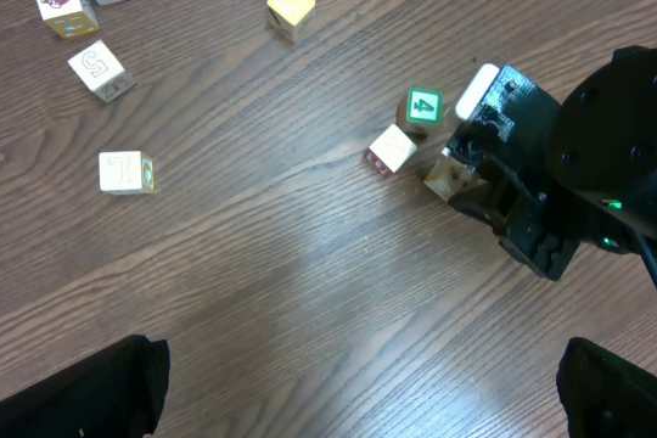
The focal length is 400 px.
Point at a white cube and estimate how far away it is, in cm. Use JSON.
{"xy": [96, 66], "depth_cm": 30.1}
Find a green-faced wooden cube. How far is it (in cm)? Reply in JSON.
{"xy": [421, 104], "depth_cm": 33.6}
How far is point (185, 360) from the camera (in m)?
0.329
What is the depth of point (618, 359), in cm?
7.7
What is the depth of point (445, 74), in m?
0.373
